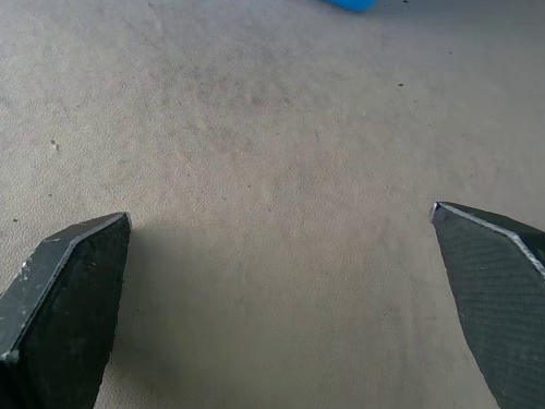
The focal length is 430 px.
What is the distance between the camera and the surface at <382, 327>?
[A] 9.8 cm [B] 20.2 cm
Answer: A
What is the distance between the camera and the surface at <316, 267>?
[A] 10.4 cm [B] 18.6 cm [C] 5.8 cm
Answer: A
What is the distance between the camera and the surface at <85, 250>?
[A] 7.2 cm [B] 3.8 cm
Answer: A
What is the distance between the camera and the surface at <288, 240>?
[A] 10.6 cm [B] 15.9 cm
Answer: A
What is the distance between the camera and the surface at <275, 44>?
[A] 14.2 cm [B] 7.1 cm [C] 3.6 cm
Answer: A
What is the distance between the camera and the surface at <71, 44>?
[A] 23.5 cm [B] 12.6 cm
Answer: B
